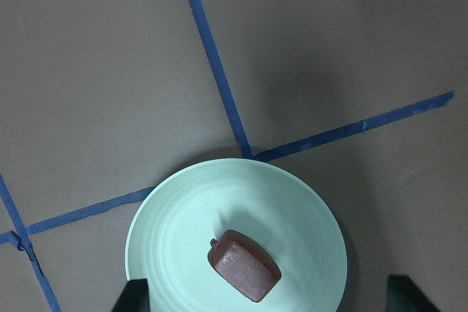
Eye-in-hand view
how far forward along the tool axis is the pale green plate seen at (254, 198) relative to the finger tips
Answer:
Roughly 19.8 centimeters ahead of the tips.
